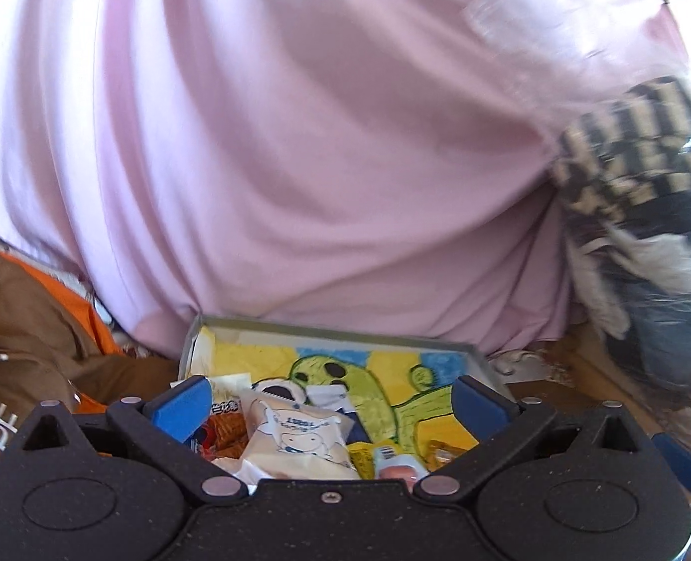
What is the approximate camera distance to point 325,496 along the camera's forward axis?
0.200 feet

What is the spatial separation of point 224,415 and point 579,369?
54.6 centimetres

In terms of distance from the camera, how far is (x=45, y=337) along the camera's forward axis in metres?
0.207

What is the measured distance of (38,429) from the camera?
0.067 m

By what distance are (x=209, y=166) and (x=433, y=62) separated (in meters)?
0.266

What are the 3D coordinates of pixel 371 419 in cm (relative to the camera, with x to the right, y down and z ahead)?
(2.7, 13.8, 35.3)

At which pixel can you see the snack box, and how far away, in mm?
[474,355], 462 mm

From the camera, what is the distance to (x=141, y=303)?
1.108 feet

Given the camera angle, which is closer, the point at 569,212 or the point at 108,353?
the point at 108,353

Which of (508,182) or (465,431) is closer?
(465,431)

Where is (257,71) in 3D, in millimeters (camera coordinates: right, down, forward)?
(-83, -203, 314)

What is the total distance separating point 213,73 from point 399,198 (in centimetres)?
23.6

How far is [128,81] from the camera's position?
0.272 metres

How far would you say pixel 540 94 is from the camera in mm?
328

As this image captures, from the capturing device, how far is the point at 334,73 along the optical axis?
1.119 ft

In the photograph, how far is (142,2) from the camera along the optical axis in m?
0.248

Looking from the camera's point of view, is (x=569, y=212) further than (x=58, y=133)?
Yes

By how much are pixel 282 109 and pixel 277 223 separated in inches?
4.53
